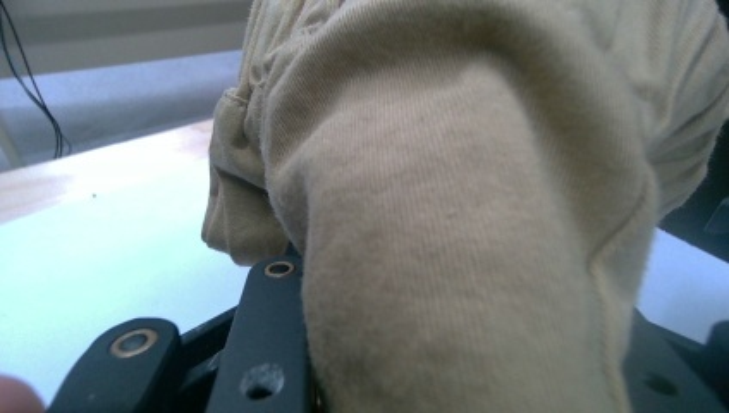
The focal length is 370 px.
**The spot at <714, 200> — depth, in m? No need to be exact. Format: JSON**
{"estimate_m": 0.23}

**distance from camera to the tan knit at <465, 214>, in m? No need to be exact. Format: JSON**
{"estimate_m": 0.05}

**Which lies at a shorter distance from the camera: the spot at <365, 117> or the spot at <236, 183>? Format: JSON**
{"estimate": "spot at <365, 117>"}

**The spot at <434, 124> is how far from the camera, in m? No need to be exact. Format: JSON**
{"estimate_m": 0.06}

